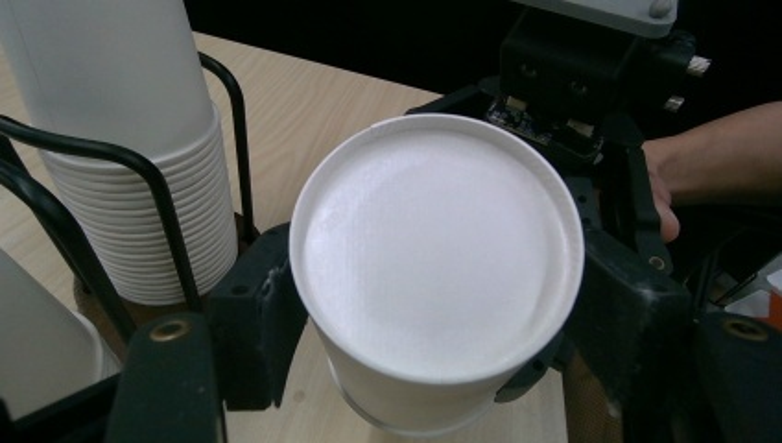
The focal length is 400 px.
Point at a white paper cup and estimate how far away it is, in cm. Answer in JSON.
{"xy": [438, 240], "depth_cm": 7.7}
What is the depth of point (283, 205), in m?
0.32
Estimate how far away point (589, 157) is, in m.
0.15
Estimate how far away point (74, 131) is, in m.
0.15
